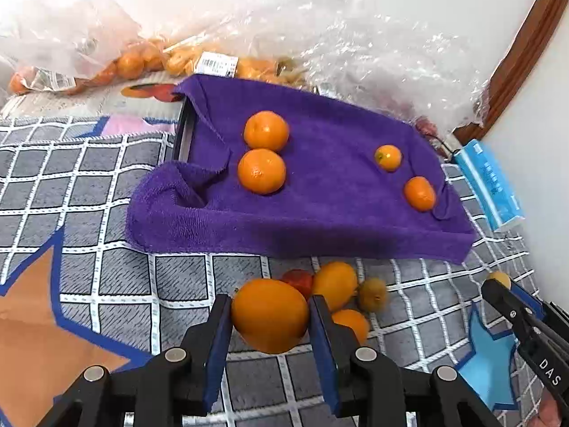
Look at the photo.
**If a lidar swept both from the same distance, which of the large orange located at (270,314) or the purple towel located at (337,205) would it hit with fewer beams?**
the large orange

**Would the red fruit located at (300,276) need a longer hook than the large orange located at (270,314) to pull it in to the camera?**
yes

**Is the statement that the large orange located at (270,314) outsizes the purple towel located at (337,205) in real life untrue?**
yes

